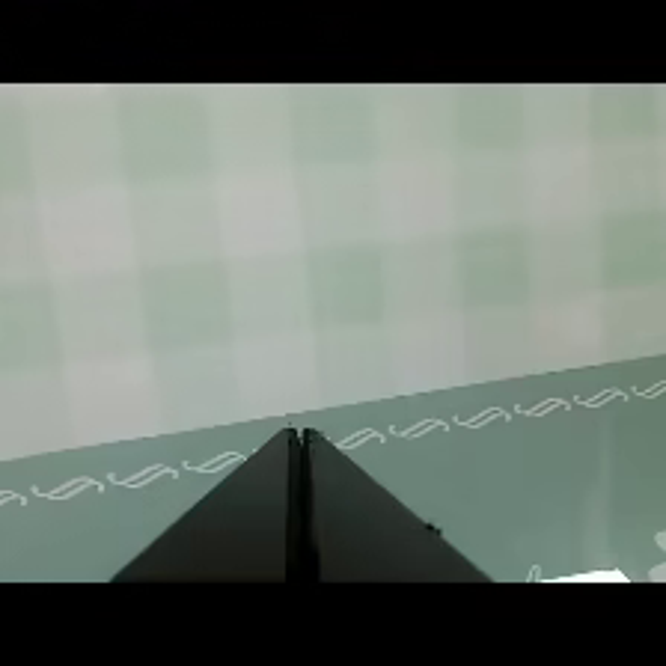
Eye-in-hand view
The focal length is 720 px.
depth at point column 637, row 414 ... 389 millimeters
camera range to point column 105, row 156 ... 317 millimeters
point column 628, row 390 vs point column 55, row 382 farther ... point column 628, row 390
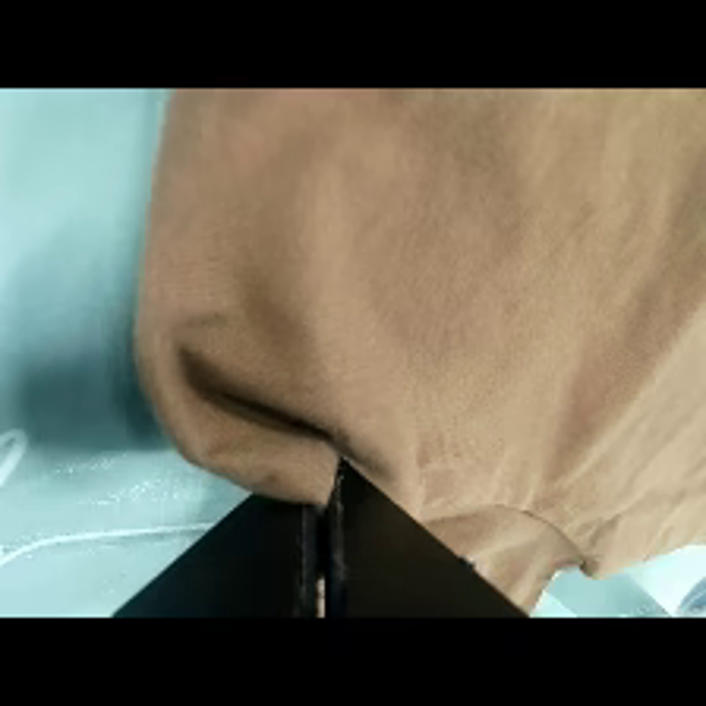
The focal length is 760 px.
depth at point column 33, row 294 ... 120 millimeters
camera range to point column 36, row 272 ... 118 millimeters
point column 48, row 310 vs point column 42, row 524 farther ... point column 42, row 524
